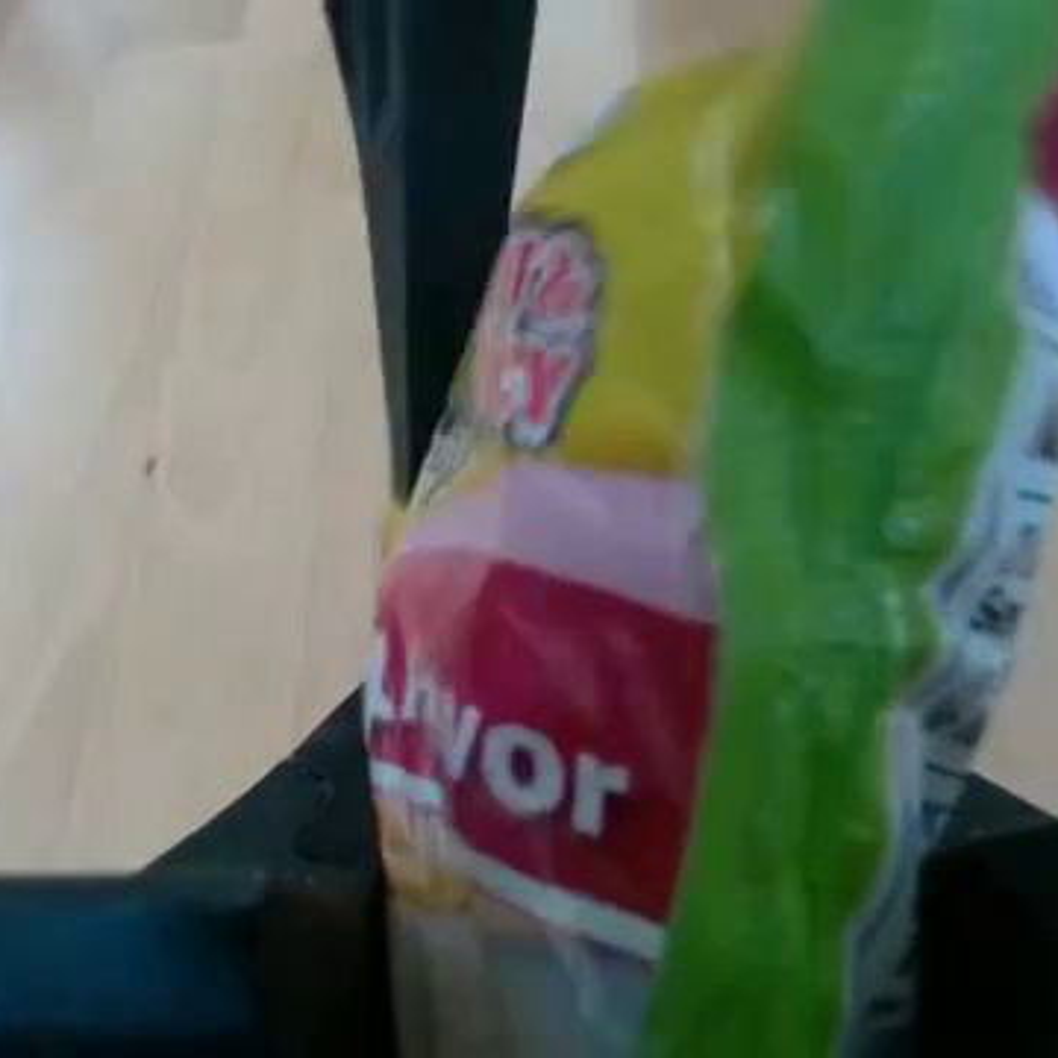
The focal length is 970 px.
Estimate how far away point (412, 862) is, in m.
0.07
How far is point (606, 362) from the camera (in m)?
0.06
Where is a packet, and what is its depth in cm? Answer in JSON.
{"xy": [718, 556], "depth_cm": 5.8}
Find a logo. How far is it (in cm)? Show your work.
Position in the image: (533, 351)
Endpoints: (520, 445), (553, 224)
Span in pixels = √((553 − 520)² + (445 − 224)²) = 223 px
Actual span ≈ 1.6 cm
Distance = focal length × actual span / span in pixels = 970 × 1.6 / 223 = 7.0 cm
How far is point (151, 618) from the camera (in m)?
0.22
